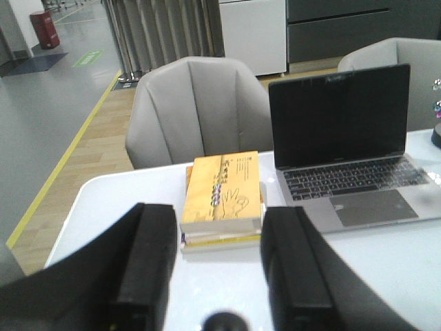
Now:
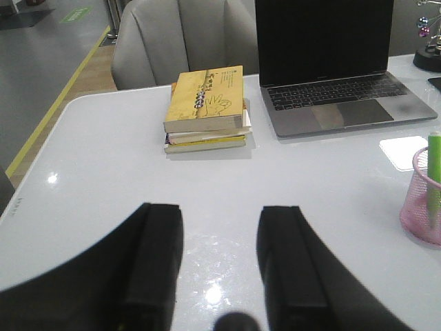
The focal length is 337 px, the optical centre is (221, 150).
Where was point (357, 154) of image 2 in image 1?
[384, 261]
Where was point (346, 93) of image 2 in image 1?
[366, 180]
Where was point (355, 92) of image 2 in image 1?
[375, 179]
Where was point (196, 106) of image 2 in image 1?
[213, 203]
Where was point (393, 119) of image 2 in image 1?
[417, 215]
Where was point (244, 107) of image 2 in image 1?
[261, 201]
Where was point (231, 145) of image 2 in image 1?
[250, 245]
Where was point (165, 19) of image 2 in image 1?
[178, 91]
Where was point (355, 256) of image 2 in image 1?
out of view
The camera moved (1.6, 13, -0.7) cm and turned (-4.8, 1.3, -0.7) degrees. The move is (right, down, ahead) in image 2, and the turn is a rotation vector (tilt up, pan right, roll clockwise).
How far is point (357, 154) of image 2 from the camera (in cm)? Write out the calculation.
Match in image 1: (384, 261)
Lens distortion: small
Corrected for the turn = (384, 261) rotated by (4.8, -1.3, 0.7) degrees = (370, 231)
Parallax in y = 231 - 154 = 77 px
Pixels from centre = 231 - 150 = 81 px
Depth = (focal length × move down - pixels from centre × move ahead) / parallax = (337 × 13 - 81 × (-0.7)) / 77 = (4381 - (-56.7)) / 77 = 4437.7 / 77 = 57.6 cm
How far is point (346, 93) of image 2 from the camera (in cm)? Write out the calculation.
Match in image 1: (366, 180)
Lens distortion: small
Corrected for the turn = (366, 180) rotated by (4.8, -1.3, 0.7) degrees = (356, 153)
Parallax in y = 153 - 93 = 60 px
Pixels from centre = 153 - 150 = 3 px
Depth = (focal length × move down - pixels from centre × move ahead) / parallax = (337 × 13 - 3 × (-0.7)) / 60 = (4381 - (-2.1)) / 60 = 4383.1 / 60 = 73.1 cm
